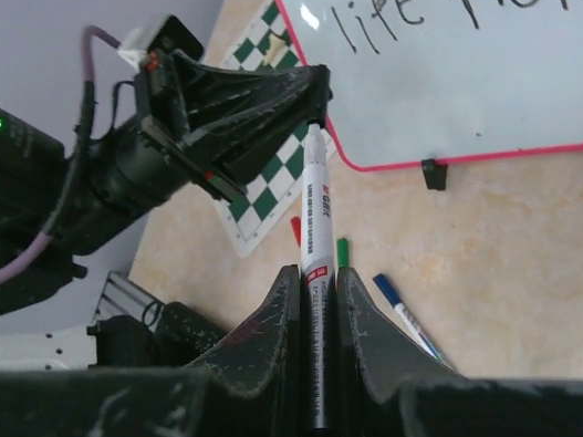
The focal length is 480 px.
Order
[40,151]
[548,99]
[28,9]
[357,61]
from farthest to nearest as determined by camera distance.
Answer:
[28,9]
[357,61]
[548,99]
[40,151]

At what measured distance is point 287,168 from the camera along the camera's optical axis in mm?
637

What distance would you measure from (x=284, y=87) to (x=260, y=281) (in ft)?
1.268

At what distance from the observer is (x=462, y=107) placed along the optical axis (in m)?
0.408

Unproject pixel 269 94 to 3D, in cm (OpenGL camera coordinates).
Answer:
(-1.2, 7.1, -27.6)

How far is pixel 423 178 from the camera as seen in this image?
488 millimetres

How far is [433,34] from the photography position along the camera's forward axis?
15.23 inches

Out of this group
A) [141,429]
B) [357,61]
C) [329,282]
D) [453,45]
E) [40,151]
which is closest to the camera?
[141,429]

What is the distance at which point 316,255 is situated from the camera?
141 mm

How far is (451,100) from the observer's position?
40.9 cm

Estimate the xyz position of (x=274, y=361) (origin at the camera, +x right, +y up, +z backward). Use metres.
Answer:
(-0.002, -0.023, -0.079)

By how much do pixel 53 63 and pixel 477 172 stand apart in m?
0.662

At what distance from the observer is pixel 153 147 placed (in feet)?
0.913

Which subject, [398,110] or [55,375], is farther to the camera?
[398,110]

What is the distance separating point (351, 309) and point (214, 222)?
633 millimetres

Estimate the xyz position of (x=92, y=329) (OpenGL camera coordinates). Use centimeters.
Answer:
(-22.7, -12.7, -57.5)

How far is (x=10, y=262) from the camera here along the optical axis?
33.1 centimetres

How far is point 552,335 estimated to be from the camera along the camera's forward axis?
0.368 meters

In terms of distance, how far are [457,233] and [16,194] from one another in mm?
356

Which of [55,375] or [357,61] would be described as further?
[357,61]

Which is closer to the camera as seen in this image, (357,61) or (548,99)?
(548,99)

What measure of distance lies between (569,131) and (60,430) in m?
0.413

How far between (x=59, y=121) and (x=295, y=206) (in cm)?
43.9
